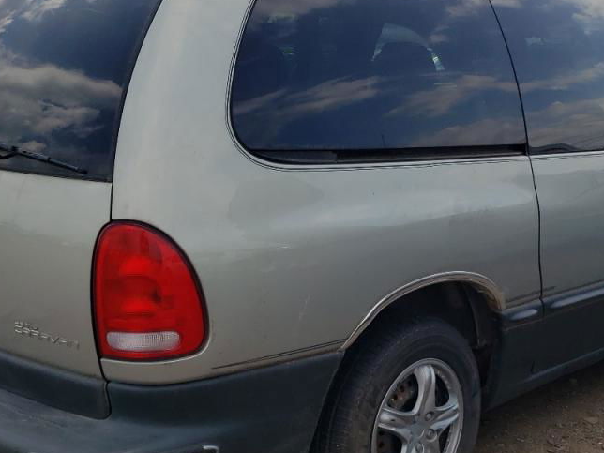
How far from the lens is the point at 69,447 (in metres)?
2.21

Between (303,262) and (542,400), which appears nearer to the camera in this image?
(303,262)

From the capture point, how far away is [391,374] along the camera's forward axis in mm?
2675

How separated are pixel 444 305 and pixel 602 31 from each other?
1.45 metres

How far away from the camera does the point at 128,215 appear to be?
7.07 feet

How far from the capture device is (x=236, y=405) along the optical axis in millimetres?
2319

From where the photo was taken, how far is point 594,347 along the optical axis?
3528mm

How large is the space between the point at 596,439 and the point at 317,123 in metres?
2.01

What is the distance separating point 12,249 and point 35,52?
57 centimetres

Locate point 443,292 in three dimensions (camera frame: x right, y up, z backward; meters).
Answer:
(0.47, -0.22, -2.93)

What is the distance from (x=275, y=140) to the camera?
239 centimetres

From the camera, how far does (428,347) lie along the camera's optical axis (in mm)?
2780

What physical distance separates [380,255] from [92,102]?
89cm

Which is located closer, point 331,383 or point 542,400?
point 331,383

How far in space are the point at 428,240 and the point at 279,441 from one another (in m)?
0.74

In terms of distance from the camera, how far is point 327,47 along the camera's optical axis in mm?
2609

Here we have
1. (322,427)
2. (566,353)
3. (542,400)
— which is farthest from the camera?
(542,400)

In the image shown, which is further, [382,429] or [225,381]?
[382,429]

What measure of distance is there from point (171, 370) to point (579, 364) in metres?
1.94

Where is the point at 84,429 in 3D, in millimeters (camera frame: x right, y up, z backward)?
(-550, -514, -2264)

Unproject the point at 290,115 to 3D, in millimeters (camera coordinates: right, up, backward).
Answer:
(-31, 305, -2441)

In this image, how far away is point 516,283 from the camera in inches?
118

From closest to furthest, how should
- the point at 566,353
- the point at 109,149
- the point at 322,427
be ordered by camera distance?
1. the point at 109,149
2. the point at 322,427
3. the point at 566,353
